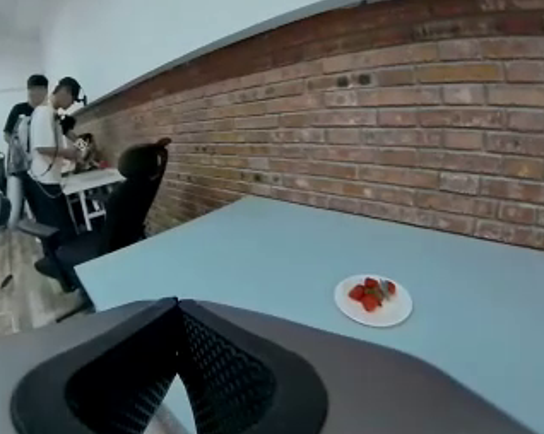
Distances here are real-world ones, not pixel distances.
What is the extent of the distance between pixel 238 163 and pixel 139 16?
0.972 metres

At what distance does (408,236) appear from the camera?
0.778 metres

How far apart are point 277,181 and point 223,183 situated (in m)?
0.325

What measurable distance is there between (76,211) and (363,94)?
76.15 inches

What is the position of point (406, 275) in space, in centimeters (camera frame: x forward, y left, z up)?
(61.9, -31.5, -13.9)

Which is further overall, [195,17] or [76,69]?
[76,69]

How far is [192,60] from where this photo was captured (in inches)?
42.49

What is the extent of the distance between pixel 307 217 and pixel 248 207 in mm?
242

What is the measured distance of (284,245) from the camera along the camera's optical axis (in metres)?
0.773

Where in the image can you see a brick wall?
(452, 93)

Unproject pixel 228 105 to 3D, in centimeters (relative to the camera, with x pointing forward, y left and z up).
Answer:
(107.4, 17.4, 49.7)

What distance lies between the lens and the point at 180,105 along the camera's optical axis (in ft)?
4.102

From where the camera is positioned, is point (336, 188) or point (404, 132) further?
point (336, 188)

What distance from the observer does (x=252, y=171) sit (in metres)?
1.136

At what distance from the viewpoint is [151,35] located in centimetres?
98.1

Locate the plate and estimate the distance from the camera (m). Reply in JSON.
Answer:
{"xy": [375, 296], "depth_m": 0.523}

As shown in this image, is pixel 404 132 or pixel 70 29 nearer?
pixel 404 132

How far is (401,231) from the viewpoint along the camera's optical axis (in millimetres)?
812

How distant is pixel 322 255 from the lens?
28.24 inches
